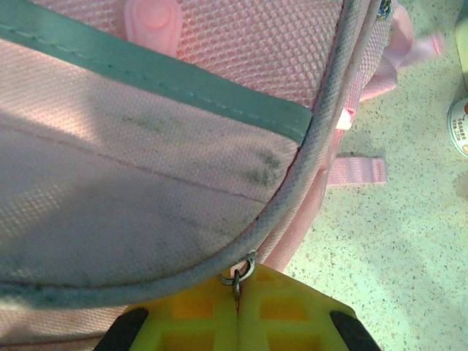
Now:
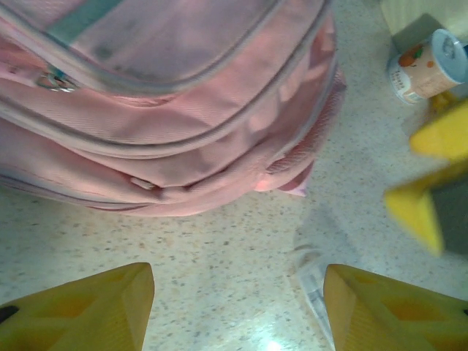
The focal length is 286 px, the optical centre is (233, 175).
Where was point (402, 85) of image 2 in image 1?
[464, 136]
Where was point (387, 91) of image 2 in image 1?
[445, 139]
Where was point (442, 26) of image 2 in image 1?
out of view
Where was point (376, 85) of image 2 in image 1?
[432, 132]
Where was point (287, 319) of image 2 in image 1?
out of view
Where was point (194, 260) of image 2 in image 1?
hidden
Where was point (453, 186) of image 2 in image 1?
out of view
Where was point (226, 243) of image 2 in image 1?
hidden
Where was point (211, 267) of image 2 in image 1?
hidden
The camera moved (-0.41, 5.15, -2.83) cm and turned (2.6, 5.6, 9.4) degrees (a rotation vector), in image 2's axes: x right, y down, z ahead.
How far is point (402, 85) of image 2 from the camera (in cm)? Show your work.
In image 1: (464, 136)
Lens distortion: small
Without the rotation = (464, 136) rotated by (-2.6, -5.6, -9.4) degrees = (412, 119)
Parallax in y = 119 - 85 = 34 px
Pixels from centre = 119 - 175 = -56 px
Depth = (focal length * move down - pixels from centre * move ahead) / parallax = (286 * 5.15 - (-56) * (-2.83)) / 34 = (1472.9 - 158.48) / 34 = 1314.42 / 34 = 38.7 cm
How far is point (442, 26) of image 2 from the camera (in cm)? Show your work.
In image 1: out of view, so can't triangulate
Depth by eye: about 37.0 cm
